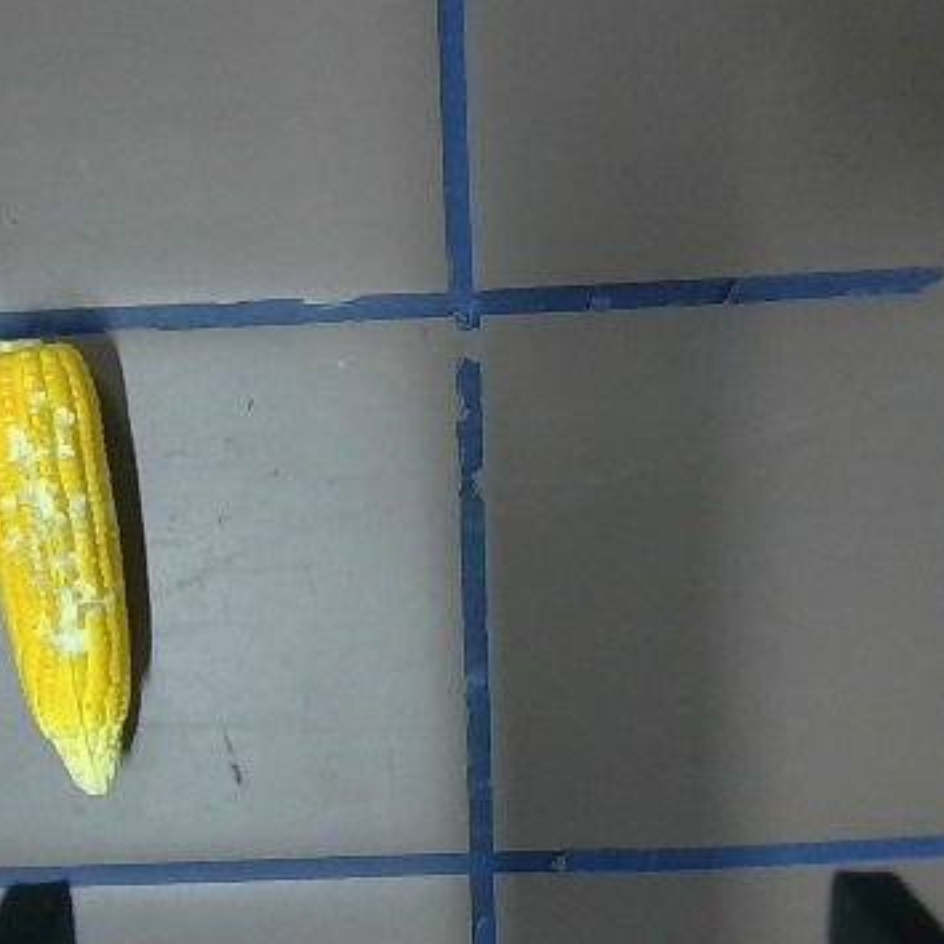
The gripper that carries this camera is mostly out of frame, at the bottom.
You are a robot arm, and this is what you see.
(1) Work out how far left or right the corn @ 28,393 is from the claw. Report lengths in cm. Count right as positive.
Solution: -12.9
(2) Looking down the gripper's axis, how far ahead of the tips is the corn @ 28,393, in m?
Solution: 0.290
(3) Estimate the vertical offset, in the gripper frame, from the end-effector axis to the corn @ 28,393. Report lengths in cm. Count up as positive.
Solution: 5.0
